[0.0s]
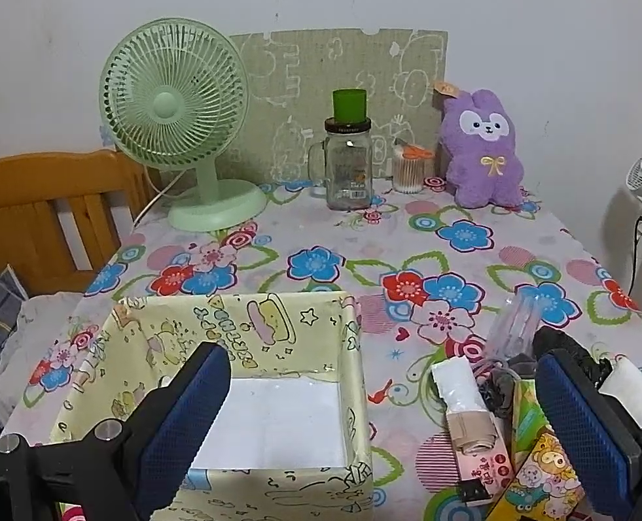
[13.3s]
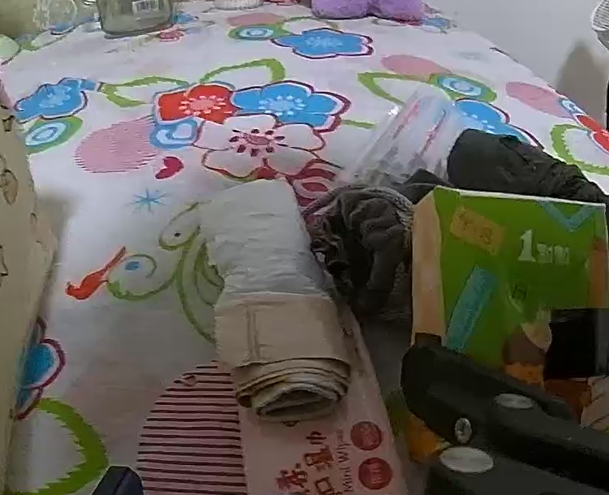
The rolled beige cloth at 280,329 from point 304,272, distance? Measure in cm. approximately 2.5 cm
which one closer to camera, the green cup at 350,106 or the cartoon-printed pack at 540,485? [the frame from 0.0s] the cartoon-printed pack
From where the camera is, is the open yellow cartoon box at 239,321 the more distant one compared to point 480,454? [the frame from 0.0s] yep
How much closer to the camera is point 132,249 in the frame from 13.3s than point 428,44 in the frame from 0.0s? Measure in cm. 43.1 cm
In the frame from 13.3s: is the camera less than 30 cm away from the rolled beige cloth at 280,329 yep
